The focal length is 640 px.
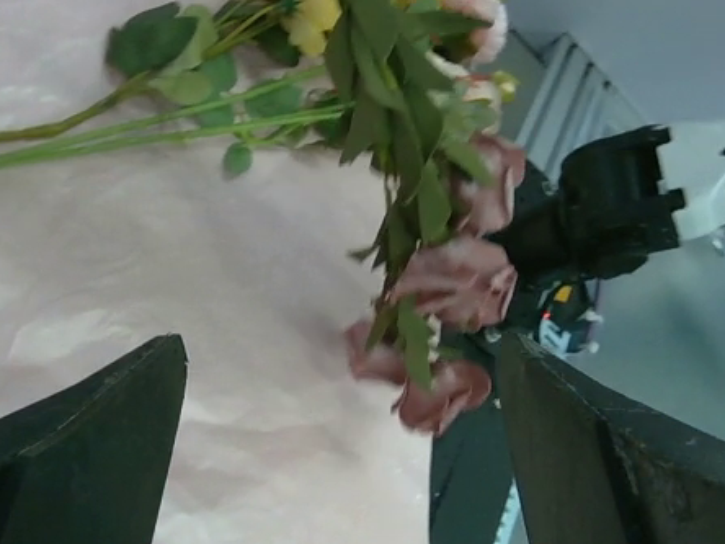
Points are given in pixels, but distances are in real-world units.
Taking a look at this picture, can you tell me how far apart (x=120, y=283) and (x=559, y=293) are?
379 millimetres

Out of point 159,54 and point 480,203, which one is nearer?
point 480,203

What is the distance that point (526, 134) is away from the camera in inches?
24.30

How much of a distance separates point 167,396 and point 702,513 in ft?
0.337

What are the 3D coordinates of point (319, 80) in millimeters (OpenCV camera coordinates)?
(-32, -139, 463)

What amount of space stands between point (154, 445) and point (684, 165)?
0.380 meters

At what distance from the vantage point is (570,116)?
0.669 m

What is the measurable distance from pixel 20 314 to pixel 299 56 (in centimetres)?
26.7

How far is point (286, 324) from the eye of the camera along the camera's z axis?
0.404 m

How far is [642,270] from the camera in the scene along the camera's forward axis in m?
0.659

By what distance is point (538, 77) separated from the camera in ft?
2.180

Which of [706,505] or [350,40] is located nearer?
[706,505]

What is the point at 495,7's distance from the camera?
0.535 m

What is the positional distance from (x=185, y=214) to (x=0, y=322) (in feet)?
0.398

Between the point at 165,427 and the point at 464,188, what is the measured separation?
17.9 cm

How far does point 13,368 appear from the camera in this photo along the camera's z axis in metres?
0.303

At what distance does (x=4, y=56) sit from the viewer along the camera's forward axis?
1.142 ft

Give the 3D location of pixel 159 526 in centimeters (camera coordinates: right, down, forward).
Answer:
(-9.4, 11.7, 28.9)

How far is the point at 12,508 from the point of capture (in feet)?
0.235

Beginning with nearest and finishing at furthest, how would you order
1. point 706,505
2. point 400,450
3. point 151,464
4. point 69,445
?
point 706,505
point 69,445
point 151,464
point 400,450

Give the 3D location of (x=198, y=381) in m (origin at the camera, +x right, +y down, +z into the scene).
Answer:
(-0.093, 0.062, 0.356)

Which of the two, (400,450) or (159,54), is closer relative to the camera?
(159,54)

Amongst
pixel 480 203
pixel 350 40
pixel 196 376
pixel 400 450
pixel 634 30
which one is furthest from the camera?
pixel 634 30
